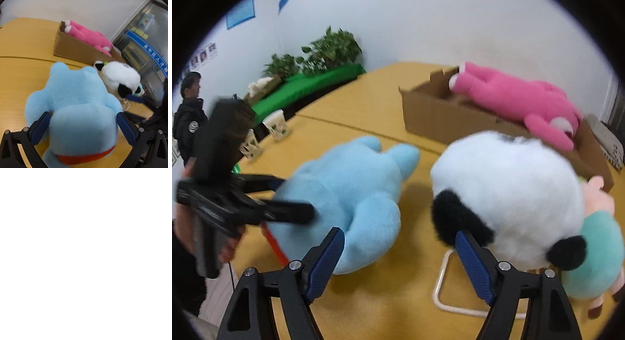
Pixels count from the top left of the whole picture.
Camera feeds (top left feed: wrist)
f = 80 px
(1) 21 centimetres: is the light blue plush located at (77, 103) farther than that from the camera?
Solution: no
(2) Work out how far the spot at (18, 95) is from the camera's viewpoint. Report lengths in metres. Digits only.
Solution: 0.130
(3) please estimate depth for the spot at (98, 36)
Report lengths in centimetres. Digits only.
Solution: 43.2
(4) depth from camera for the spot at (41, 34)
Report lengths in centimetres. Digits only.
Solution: 33.0
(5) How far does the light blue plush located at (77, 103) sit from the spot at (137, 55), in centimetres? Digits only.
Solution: 110.2
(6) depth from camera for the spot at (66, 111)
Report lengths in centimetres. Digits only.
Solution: 9.4
